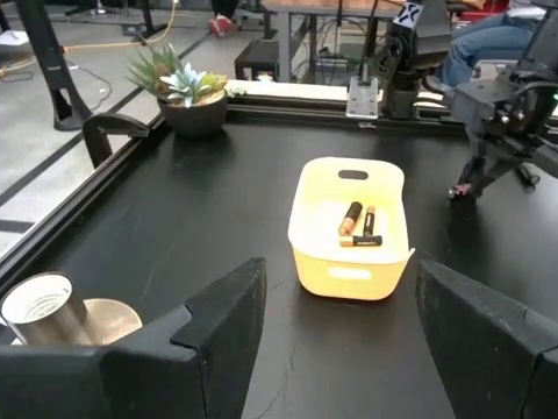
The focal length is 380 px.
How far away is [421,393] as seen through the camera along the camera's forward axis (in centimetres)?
26.1

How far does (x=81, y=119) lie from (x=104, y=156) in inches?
97.25

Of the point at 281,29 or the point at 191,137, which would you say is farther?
the point at 281,29

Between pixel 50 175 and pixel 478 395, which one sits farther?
pixel 50 175

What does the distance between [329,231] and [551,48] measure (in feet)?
0.90

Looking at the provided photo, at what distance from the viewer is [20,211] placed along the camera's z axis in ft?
6.14

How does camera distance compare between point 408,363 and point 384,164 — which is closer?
point 408,363

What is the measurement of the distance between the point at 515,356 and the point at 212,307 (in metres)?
0.06

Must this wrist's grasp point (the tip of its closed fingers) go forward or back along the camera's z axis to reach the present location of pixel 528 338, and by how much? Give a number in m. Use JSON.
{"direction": "back", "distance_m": 0.049}

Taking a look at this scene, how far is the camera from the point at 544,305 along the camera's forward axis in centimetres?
31.8

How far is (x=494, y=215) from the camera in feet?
1.39

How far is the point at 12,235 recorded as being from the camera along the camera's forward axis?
1731 millimetres

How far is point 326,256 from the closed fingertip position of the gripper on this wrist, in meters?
0.19

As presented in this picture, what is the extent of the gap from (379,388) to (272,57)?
210.5 centimetres

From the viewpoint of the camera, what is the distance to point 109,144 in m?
0.57

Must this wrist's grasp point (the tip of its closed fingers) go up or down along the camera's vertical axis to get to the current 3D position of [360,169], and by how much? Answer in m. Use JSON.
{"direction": "up", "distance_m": 0.064}

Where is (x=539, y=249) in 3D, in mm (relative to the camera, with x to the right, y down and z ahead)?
(275, 42, 374)

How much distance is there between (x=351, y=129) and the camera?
0.60 meters

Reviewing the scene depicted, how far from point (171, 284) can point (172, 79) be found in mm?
301

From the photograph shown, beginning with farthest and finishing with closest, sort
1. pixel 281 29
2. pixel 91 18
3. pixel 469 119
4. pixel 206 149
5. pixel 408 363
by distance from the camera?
pixel 91 18
pixel 281 29
pixel 206 149
pixel 469 119
pixel 408 363

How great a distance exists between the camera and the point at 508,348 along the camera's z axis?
2.43 inches

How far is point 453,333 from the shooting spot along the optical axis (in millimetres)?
81

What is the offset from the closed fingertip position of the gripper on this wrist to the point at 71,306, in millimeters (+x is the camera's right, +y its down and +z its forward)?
(-151, 42, 141)

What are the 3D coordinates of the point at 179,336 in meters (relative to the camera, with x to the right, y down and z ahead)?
(-0.016, 0.021, 0.064)

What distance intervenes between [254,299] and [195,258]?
1.004ft

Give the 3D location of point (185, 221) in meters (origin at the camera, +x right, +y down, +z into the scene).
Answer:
(-0.103, 0.014, 0.429)

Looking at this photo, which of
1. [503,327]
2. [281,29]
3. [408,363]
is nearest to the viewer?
[503,327]
